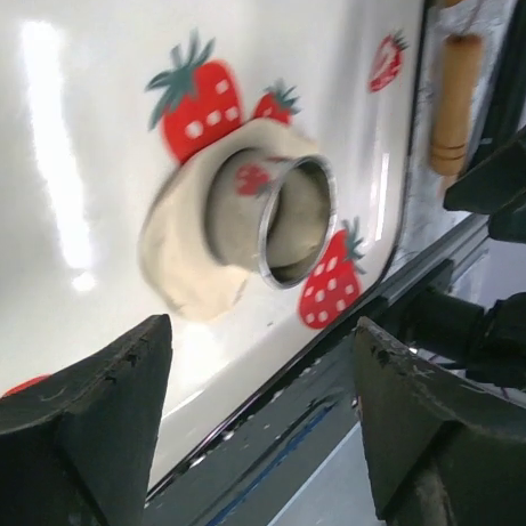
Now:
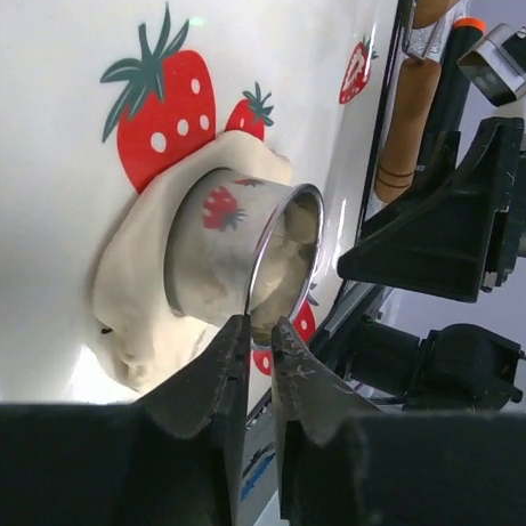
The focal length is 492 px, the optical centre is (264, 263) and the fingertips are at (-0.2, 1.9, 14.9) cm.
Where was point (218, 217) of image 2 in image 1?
[248, 186]
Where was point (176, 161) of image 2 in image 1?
[208, 144]
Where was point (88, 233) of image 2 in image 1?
[143, 198]
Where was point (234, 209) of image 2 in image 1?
[262, 180]
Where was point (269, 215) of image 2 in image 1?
[273, 180]
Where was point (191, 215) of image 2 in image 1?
[224, 184]
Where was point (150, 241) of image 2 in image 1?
[191, 204]
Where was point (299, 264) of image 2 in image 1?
[320, 225]
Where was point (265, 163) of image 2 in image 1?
[290, 143]
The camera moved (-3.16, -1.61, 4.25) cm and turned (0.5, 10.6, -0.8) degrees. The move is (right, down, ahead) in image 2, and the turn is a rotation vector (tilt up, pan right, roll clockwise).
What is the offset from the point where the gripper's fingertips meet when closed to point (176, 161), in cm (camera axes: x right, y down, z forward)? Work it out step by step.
Match in image 1: (208, 144)
Lens distortion: small
Without the rotation = (208, 144) rotated by (-0.5, -10.6, 0.8) degrees = (115, 143)
Parallax in x = 115 - 176 = -61 px
Pixels from centre = 115 - 264 = -149 px
Depth = (focal length * move right - pixels from centre * move ahead) / parallax = (492 * (-3.16) - (-149) * 4.25) / (-61) = (-1554.72 - (-633.25)) / (-61) = -921.47 / (-61) = 15.1 cm
Right of the camera = (x - centre x) * depth / focal length = (176 - 264) * 15.1 / 492 = -2.7 cm
Down from the camera = (y - centre y) * depth / focal length = (161 - 263) * 15.1 / 492 = -3.1 cm
Offset = (right, down, depth) - fingertips = (-2.7, -3.1, 15.1) - (-0.2, 1.9, 14.9) = (-2.5, -5.0, 0.2) cm
If I closed now, would that point be between the fingertips? no
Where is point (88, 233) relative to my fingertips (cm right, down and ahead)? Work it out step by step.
Match in image 1: (143, 198)
Lens distortion: small
Without the rotation = (143, 198) rotated by (-0.5, -10.6, 0.8) degrees = (42, 196)
Parallax in x = 42 - 88 = -46 px
Pixels from centre = 42 - 264 = -222 px
Depth = (focal length * move right - pixels from centre * move ahead) / parallax = (492 * (-3.16) - (-222) * 4.25) / (-46) = (-1554.72 - (-943.5)) / (-46) = -611.22 / (-46) = 13.3 cm
Right of the camera = (x - centre x) * depth / focal length = (88 - 264) * 13.3 / 492 = -4.8 cm
Down from the camera = (y - centre y) * depth / focal length = (233 - 263) * 13.3 / 492 = -0.8 cm
Offset = (right, down, depth) - fingertips = (-4.8, -0.8, 13.3) - (-0.2, 1.9, 14.9) = (-4.6, -2.7, -1.6) cm
If I closed now, would that point be between the fingertips? no
